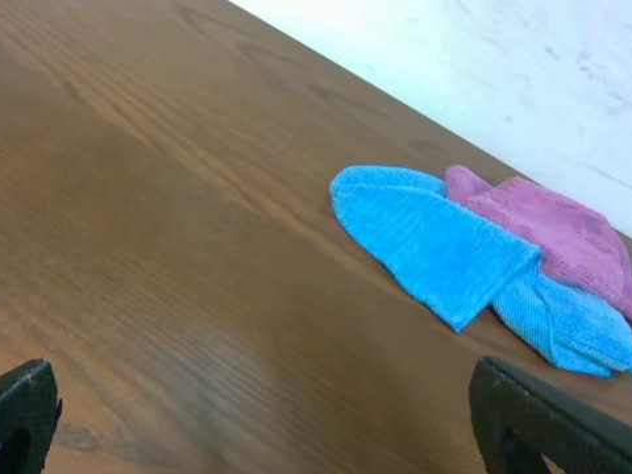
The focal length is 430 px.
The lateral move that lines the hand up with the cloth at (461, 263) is 16.2 cm to the right.
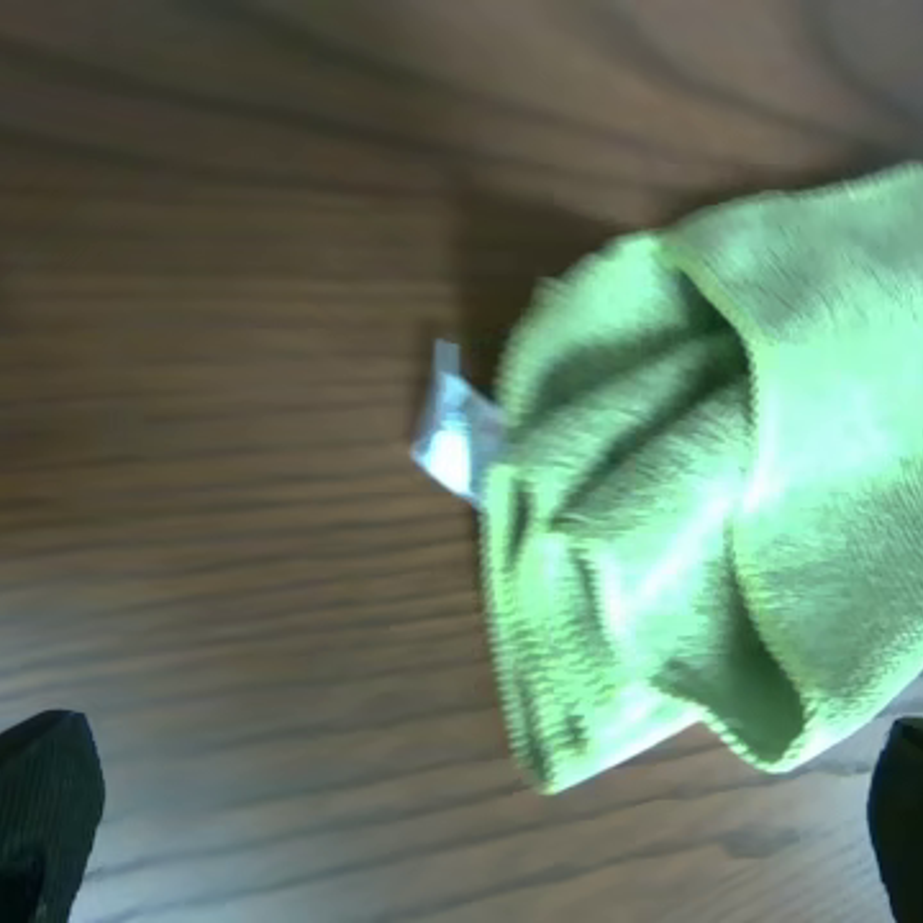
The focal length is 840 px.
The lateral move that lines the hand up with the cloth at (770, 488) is 7.0 cm to the right.
